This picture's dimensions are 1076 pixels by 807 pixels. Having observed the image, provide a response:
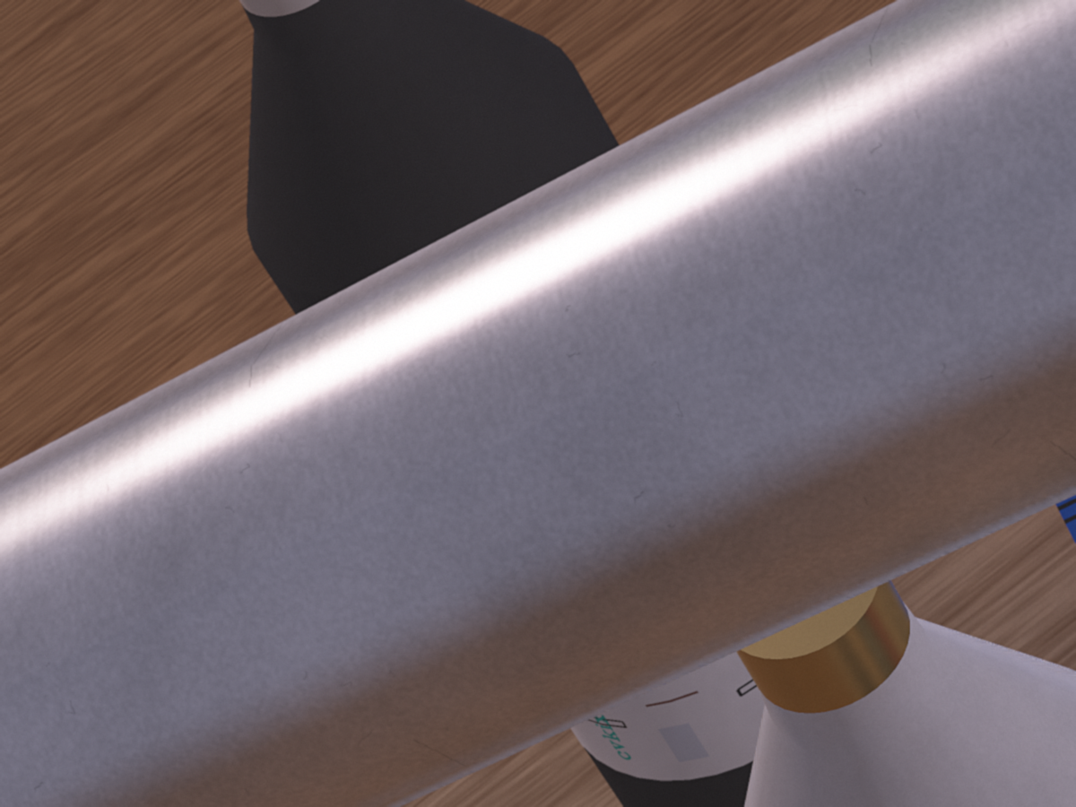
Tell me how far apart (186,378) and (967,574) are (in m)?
0.616

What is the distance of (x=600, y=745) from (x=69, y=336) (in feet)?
4.689

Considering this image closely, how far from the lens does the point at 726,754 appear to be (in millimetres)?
1065

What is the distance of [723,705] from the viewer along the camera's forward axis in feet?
3.453

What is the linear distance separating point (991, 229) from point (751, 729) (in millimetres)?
594

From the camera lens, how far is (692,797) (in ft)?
3.540

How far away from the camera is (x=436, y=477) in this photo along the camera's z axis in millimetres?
505

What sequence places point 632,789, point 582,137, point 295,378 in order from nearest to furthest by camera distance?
point 295,378, point 582,137, point 632,789

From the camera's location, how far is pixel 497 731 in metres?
0.525

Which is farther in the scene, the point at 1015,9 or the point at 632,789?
the point at 632,789

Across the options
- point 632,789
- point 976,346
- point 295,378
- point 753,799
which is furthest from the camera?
point 632,789

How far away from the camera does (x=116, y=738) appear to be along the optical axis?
52.6cm

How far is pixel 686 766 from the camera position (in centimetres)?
106.8

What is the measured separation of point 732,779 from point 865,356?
59.7cm

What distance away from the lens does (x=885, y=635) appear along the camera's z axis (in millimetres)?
716

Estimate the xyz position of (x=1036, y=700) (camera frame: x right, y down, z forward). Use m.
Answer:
(0.090, 0.054, 0.746)

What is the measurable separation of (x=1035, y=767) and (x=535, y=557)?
0.255 meters

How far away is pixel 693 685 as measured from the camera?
1045mm

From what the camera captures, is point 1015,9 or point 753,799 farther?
point 753,799

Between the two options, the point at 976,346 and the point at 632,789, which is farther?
the point at 632,789

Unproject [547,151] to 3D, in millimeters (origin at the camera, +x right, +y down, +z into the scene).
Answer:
(2, -58, 947)

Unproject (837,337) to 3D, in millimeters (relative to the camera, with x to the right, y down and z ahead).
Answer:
(35, -8, 485)

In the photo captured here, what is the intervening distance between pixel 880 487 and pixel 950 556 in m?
0.655
